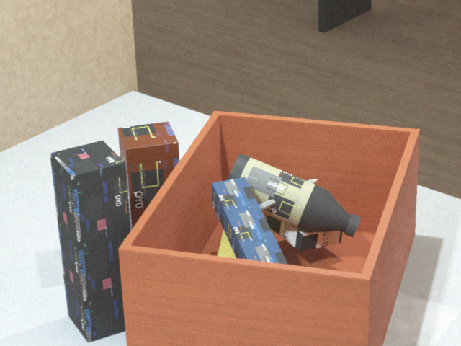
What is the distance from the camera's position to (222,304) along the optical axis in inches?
56.78

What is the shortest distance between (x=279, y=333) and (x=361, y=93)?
2886mm

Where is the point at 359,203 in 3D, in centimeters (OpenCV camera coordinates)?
(18.8, 4.5, 177.8)

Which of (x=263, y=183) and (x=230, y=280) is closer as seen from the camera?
(x=230, y=280)

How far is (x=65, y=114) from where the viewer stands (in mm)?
2168

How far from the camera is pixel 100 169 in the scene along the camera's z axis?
147.5 centimetres

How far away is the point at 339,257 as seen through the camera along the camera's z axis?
5.683 ft

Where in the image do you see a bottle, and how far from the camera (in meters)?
(294, 198), 1.642 meters

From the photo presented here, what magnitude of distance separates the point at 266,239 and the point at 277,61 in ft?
10.030

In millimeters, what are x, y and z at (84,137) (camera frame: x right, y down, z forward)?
(-252, -62, 2115)

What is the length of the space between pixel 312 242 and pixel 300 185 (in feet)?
0.295

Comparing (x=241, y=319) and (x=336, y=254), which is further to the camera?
(x=336, y=254)

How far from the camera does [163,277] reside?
1.448 metres

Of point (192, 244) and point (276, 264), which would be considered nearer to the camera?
point (276, 264)

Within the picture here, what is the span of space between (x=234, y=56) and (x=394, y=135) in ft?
9.566

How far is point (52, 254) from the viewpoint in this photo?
177.2cm

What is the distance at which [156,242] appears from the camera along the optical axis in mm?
1551

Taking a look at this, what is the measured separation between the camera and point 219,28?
4.864 m
